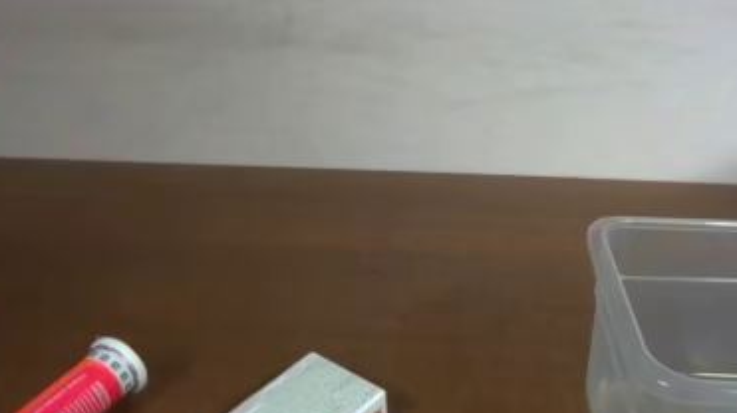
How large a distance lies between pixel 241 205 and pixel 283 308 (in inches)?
6.66

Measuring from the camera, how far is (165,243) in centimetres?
52.7

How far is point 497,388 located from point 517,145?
31.5 centimetres

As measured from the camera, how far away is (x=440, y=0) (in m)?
0.573

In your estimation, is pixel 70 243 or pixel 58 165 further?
pixel 58 165

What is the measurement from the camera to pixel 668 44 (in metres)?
0.557

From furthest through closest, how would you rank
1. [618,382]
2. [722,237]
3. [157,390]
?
[157,390], [722,237], [618,382]

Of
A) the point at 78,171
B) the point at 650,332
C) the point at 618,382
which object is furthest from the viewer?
the point at 78,171

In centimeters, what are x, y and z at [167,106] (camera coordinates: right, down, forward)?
(-18.7, -9.3, 65.1)

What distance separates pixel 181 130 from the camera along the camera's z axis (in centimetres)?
66.0

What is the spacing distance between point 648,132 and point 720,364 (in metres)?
0.301

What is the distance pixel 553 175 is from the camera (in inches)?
24.56

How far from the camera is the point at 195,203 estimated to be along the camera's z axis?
58.9cm

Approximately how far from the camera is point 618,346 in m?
0.250

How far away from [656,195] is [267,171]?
0.373 metres

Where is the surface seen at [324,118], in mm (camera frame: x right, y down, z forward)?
(-39, -83, 633)

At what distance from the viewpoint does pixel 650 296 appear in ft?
1.087

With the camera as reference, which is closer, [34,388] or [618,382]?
[618,382]

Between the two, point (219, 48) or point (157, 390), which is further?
point (219, 48)

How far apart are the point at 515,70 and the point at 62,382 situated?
43.6 centimetres

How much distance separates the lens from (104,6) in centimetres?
62.0

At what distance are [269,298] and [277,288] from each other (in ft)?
0.040

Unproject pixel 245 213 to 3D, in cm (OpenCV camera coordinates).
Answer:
(-10.3, 0.7, 57.0)
